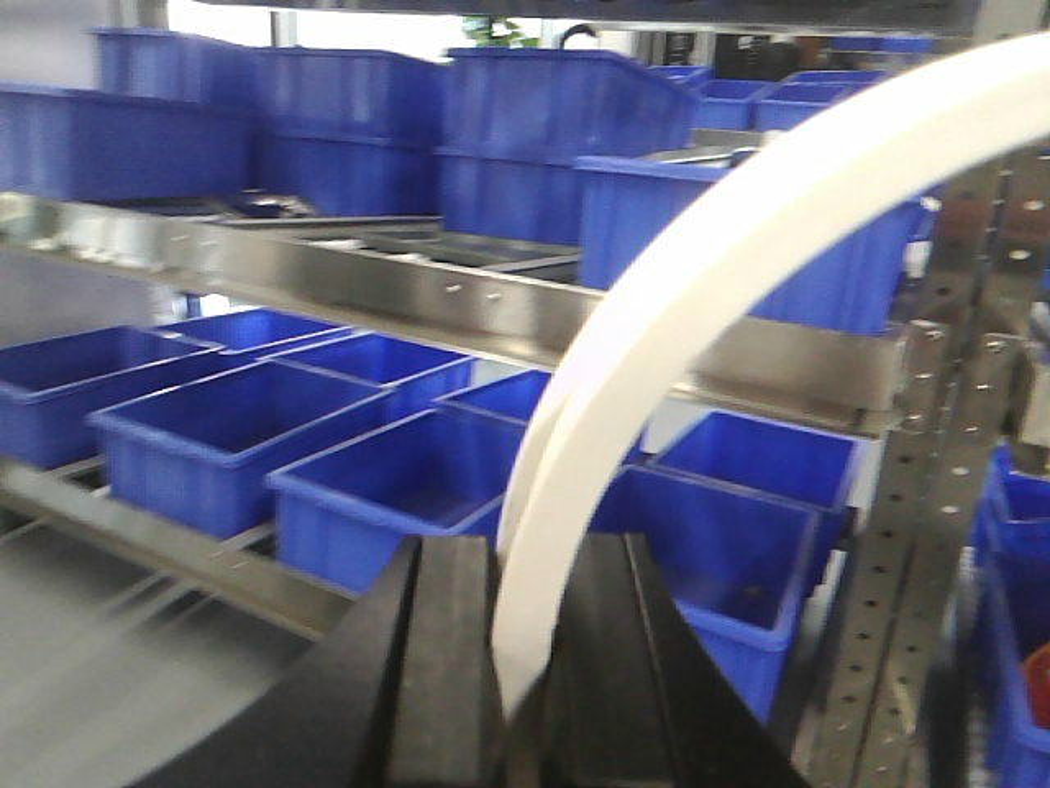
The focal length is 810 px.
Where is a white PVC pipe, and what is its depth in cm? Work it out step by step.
Position in the image: (689, 279)
Edges: (502, 564), (980, 47)
Span in the image = √((980 - 502)² + (564 - 47)²) = 704 px
Physical span ≈ 7.0 cm
Depth = focal length · physical span / span in the image = 810 · 7.0 / 704 = 8.1 cm
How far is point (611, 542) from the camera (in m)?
0.105
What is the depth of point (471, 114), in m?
1.212
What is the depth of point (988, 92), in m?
0.072
